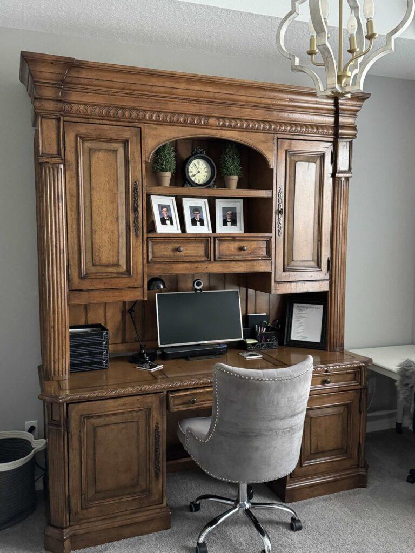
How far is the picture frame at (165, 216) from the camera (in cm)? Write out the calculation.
Edges: (162, 195), (168, 233)
True size ≈ 22.2 cm
Size in the image = √((168 - 162)² + (233 - 195)²) = 38 px
Focal length ≈ 480 px
Depth = focal length × true size / size in the image = 480 × 22.2 / 38 = 280.4 cm
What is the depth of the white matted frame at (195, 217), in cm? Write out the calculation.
Edges: (197, 198), (197, 233)
True size ≈ 21.1 cm
Size in the image = 233 - 198 = 35 px
Depth = focal length × true size / size in the image = 480 × 21.1 / 35 = 289.4 cm
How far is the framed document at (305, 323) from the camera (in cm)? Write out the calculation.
Edges: (305, 298), (305, 348)
True size ≈ 32.6 cm
Size in the image = 348 - 298 = 50 px
Depth = focal length × true size / size in the image = 480 × 32.6 / 50 = 313.0 cm
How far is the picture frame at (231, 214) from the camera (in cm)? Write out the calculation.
Edges: (229, 199), (229, 233)
True size ≈ 21.6 cm
Size in the image = 233 - 199 = 34 px
Depth = focal length × true size / size in the image = 480 × 21.6 / 34 = 304.9 cm
